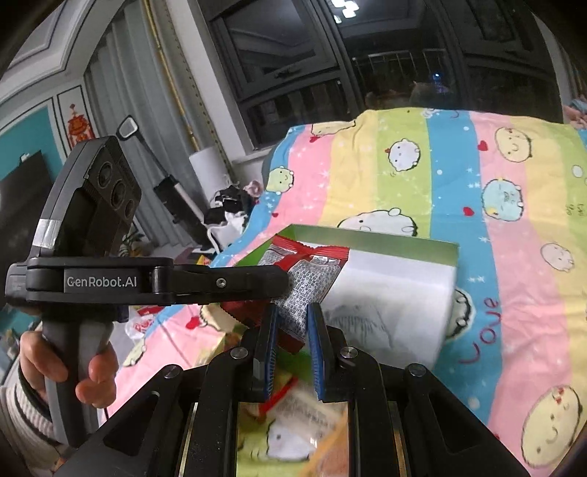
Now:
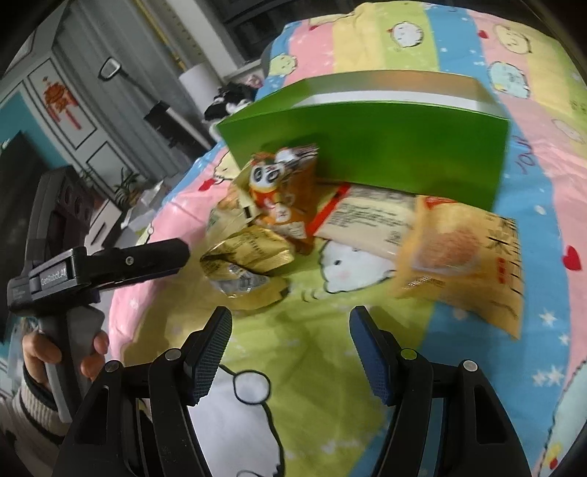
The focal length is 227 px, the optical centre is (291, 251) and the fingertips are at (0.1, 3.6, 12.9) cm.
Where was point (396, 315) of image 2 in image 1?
out of view
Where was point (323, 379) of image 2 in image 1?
out of view
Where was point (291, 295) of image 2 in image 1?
[243, 450]
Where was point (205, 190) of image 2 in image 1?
[191, 329]
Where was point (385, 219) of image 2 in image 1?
[316, 417]
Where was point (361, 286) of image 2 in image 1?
[290, 458]
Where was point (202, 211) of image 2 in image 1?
[188, 350]
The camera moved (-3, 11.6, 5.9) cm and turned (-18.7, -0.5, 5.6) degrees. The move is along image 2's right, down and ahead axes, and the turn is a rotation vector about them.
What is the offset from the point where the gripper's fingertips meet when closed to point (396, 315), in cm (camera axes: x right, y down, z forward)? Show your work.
Match in image 1: out of view, so can't triangulate
Depth ≈ 12.3 cm
Right of the camera ≈ 6.4 cm
Down from the camera ≈ 3.9 cm
From the fingertips = (right, down, depth) - fingertips = (6.4, 3.9, 12.3) - (0.1, 3.6, 12.9) = (6.3, 0.3, -0.6) cm
Would closing now pinch that exact spot? no
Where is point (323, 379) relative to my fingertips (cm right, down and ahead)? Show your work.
Match in image 1: out of view, so can't triangulate
Depth ≈ 11.5 cm
Right of the camera ≈ 1.8 cm
Down from the camera ≈ 7.4 cm
From the fingertips = (right, down, depth) - fingertips = (1.8, 7.4, 11.5) - (0.1, 3.6, 12.9) = (1.7, 3.8, -1.4) cm
Would closing now pinch that exact spot? no
